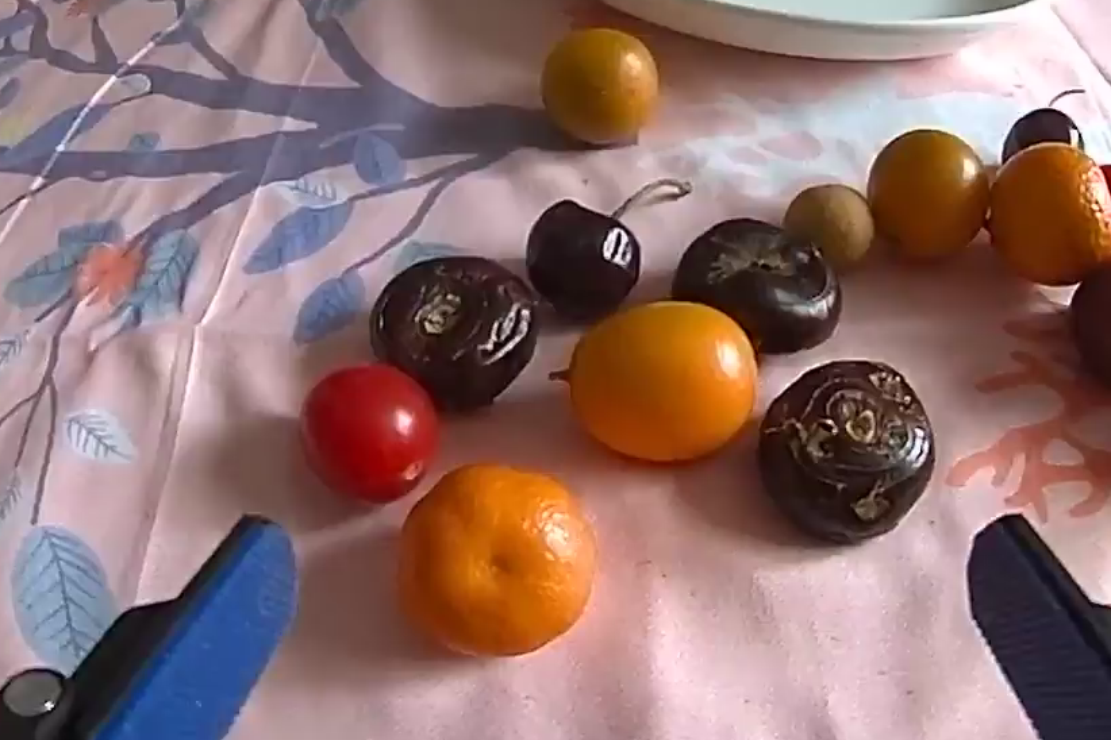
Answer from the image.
Along the camera's left-right direction, which way would the smooth yellow-orange fruit at (664,380) have to move to get closer to the dark bumpy fruit at (846,450): left or right?
Answer: Right.
Moving the red tomato at (369,430) only sideways to close the gap with the smooth yellow-orange fruit at (664,380), does it go left or right?
Answer: Right.
Which side of the dark bumpy fruit at (846,450), right or left, should a spoon go if it must sit between the dark bumpy fruit at (846,450) and the small orange at (498,558) in the picture?
Answer: Left.
If the photo were rotated 360 degrees, which side would the red tomato at (369,430) end up on, right or left?
Answer: Left.
